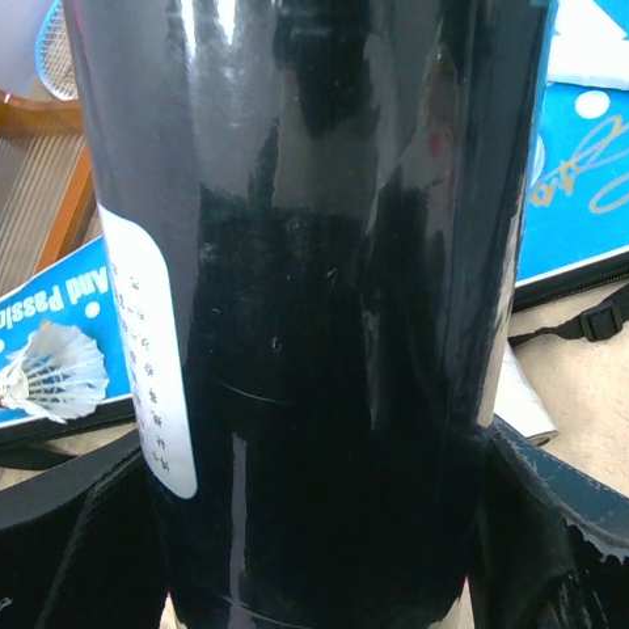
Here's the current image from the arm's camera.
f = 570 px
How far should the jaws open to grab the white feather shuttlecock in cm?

6.1 centimeters

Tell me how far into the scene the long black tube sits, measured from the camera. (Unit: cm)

6.0 centimeters

